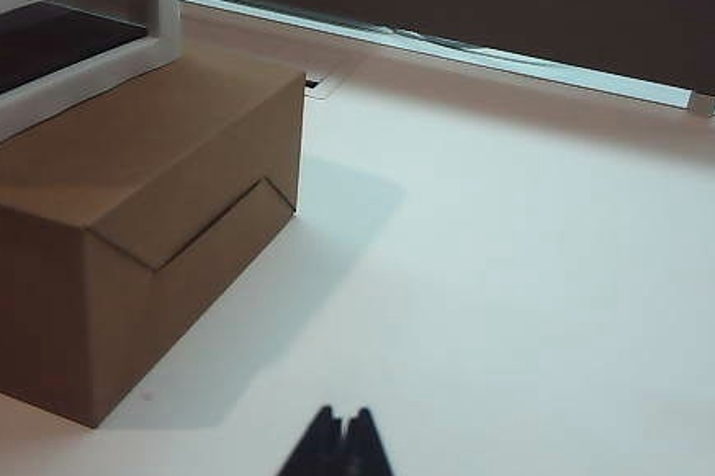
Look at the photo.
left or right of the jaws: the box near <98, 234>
left
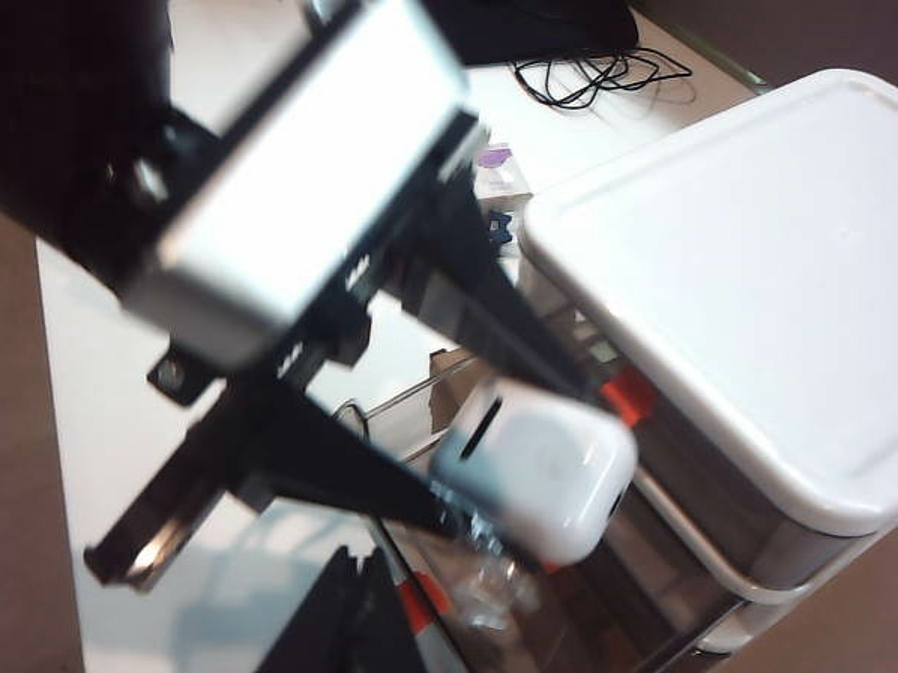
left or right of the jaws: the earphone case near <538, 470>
right
